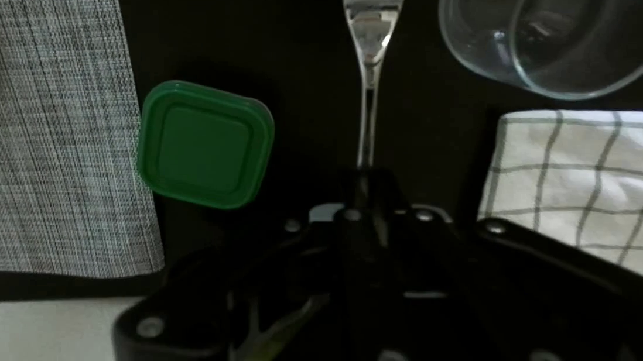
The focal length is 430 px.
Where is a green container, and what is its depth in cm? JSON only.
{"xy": [207, 126], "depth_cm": 29.2}
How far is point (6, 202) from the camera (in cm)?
36.7
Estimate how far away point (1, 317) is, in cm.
40.8
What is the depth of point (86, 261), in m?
0.381
